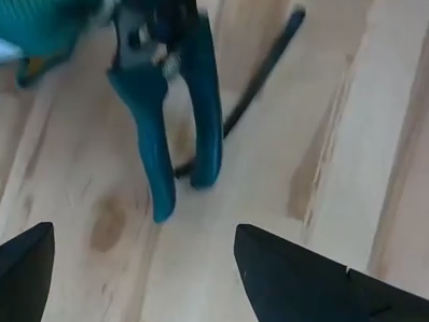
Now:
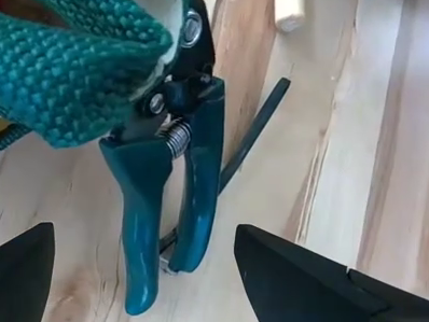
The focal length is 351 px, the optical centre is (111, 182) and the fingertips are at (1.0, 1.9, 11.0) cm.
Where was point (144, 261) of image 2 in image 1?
[161, 179]
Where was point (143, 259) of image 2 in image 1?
[160, 177]
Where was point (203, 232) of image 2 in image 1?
[214, 152]
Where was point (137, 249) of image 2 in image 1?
[153, 168]
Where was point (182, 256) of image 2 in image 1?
[201, 174]
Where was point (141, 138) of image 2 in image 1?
[136, 64]
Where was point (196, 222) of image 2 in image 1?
[206, 144]
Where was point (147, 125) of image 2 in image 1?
[142, 55]
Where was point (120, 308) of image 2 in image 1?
[150, 219]
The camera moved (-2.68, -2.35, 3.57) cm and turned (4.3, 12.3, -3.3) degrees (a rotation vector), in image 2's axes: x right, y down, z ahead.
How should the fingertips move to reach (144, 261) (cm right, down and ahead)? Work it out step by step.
Match in image 1: (161, 179)
Lens distortion: small
Corrected for the turn = (161, 179) rotated by (-4.3, -12.3, 3.3) degrees = (85, 206)
Parallax in x = 85 − 144 = -59 px
Pixels from centre = 85 − 111 = -26 px
Depth = (focal length × move right − pixels from centre × move ahead) ÷ parallax = (351 × (-2.68) − (-26) × 3.57) ÷ (-59) = (-940.68 − (-92.82)) ÷ (-59) = -847.86 ÷ (-59) = 14.4 cm
Right of the camera = (x − centre x) × depth ÷ focal length = (144 − 111) × 14.4 ÷ 351 = 1.4 cm
Down from the camera = (y − centre y) × depth ÷ focal length = (261 − 182) × 14.4 ÷ 351 = 3.2 cm
Offset = (right, down, depth) − fingertips = (1.4, 3.2, 14.4) − (1.0, 1.9, 11.0) = (0.4, 1.3, 3.4) cm
Between the fingers? no
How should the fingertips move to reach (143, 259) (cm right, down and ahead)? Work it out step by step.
Match in image 1: (160, 177)
Lens distortion: small
Corrected for the turn = (160, 177) rotated by (-4.3, -12.3, 3.3) degrees = (84, 204)
Parallax in x = 84 − 143 = -59 px
Pixels from centre = 84 − 111 = -27 px
Depth = (focal length × move right − pixels from centre × move ahead) ÷ parallax = (351 × (-2.68) − (-27) × 3.57) ÷ (-59) = (-940.68 − (-96.39)) ÷ (-59) = -844.29 ÷ (-59) = 14.3 cm
Right of the camera = (x − centre x) × depth ÷ focal length = (143 − 111) × 14.3 ÷ 351 = 1.3 cm
Down from the camera = (y − centre y) × depth ÷ focal length = (259 − 182) × 14.3 ÷ 351 = 3.1 cm
Offset = (right, down, depth) − fingertips = (1.3, 3.1, 14.3) − (1.0, 1.9, 11.0) = (0.3, 1.2, 3.3) cm
Between the fingers? no
